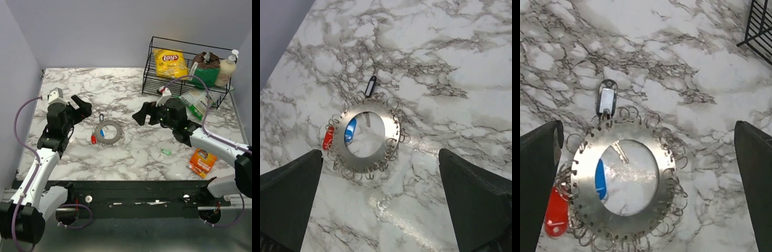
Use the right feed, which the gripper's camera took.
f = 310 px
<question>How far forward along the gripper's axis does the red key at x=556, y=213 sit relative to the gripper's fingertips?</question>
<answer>The red key at x=556, y=213 is 0.8in ahead.</answer>
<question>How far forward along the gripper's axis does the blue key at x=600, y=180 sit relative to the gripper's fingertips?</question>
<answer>The blue key at x=600, y=180 is 2.4in ahead.</answer>
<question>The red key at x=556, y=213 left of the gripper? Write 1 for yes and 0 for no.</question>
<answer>1</answer>
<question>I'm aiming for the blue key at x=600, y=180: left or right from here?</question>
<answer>Easy: left.</answer>
